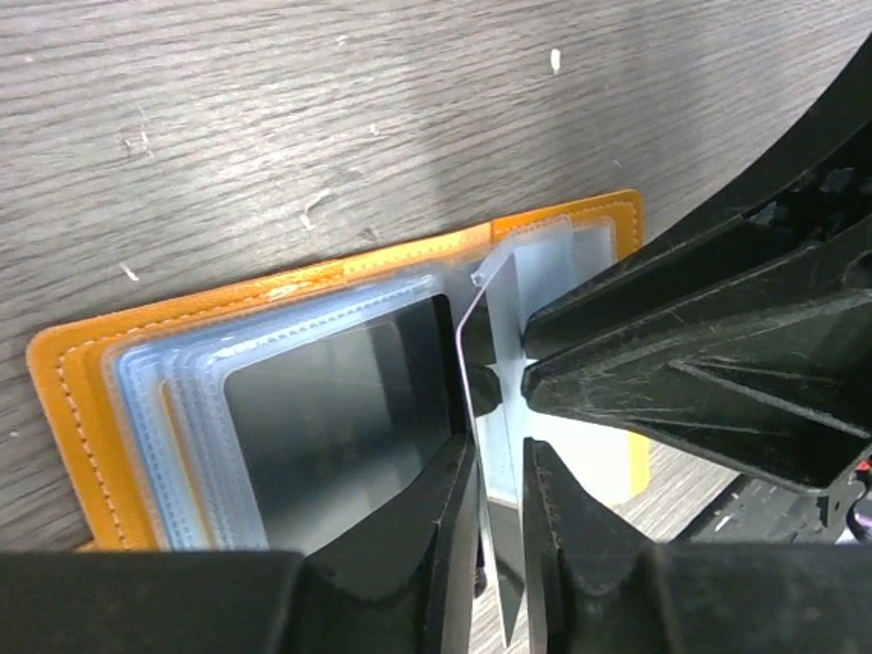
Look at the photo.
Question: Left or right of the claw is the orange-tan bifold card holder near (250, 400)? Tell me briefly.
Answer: In this image, the orange-tan bifold card holder near (250, 400) sits on the gripper's left.

